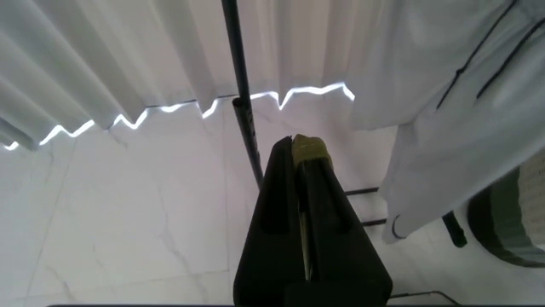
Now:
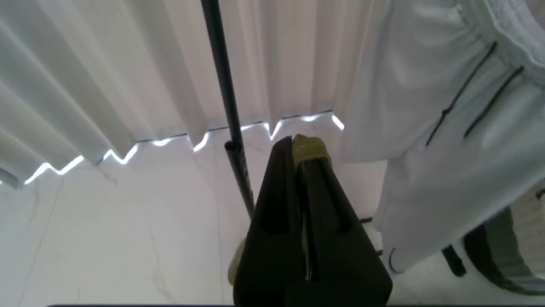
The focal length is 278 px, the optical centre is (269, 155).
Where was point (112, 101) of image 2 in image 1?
[122, 65]
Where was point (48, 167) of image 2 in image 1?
[61, 129]
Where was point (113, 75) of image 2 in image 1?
[123, 37]
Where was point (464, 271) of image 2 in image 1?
[465, 242]
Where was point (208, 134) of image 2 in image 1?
[217, 101]
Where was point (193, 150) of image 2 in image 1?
[202, 116]
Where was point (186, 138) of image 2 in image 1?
[195, 104]
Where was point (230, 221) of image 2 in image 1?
[237, 186]
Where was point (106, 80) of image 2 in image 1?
[116, 42]
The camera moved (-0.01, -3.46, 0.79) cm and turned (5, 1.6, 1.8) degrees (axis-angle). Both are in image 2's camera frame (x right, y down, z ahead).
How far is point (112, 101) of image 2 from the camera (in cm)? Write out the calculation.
In image 1: (122, 65)
Lens distortion: small
Without the rotation = (122, 65) rotated by (-5, -1.6, -1.8) degrees = (113, 95)
Shift in y = 95 - 101 = -6 px, too small to triangulate
Depth by eye ≈ 129.0 cm
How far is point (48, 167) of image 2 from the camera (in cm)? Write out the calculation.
In image 1: (61, 129)
Lens distortion: small
Without the rotation = (61, 129) rotated by (-5, -1.6, -1.8) degrees = (49, 160)
Shift in y = 160 - 167 = -7 px, too small to triangulate
Depth by eye ≈ 146.3 cm
